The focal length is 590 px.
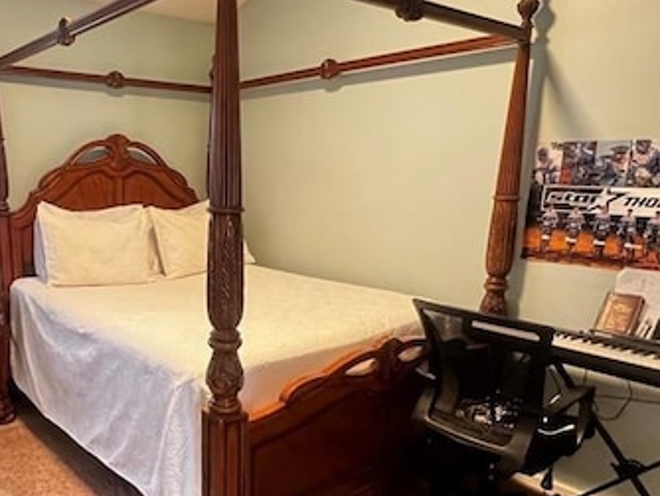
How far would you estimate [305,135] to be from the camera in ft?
11.4

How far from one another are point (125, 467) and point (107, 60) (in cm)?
246

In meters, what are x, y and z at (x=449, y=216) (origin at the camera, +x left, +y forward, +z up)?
(-0.52, 2.88, 0.13)

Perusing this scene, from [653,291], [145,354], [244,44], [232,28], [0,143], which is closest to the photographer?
[232,28]

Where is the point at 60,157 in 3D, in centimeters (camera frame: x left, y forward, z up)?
(158, 323, 53)

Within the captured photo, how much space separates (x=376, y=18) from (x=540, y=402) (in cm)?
205

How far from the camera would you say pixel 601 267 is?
2475 mm

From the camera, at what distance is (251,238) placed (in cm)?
387

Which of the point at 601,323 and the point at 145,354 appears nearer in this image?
the point at 145,354

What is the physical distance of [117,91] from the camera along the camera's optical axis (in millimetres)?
3458

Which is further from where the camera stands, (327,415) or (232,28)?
(327,415)

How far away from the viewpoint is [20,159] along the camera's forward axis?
307cm

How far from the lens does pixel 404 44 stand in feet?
9.80

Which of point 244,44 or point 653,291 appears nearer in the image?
point 653,291

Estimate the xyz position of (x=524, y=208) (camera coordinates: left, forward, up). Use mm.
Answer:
(-777, 2665, 152)

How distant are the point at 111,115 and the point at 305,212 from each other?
1.31 meters

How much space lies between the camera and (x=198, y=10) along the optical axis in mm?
3710

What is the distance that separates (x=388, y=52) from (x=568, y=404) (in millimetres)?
1865

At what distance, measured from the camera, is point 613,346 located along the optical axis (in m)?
2.12

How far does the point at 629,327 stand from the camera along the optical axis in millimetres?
2314

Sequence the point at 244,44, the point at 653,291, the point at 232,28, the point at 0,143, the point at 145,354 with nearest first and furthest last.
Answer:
the point at 232,28 < the point at 145,354 < the point at 653,291 < the point at 0,143 < the point at 244,44

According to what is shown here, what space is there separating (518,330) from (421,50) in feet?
5.04

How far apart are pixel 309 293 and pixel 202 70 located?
1906 mm
